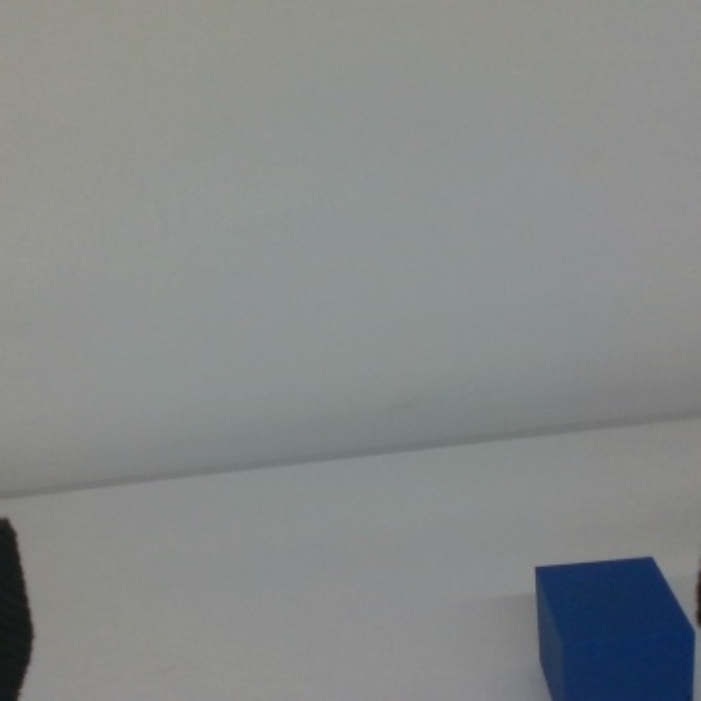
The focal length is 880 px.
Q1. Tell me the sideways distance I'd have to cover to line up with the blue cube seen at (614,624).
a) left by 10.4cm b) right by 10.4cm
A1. b

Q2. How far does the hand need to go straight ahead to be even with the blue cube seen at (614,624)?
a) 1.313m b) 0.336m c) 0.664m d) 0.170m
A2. d

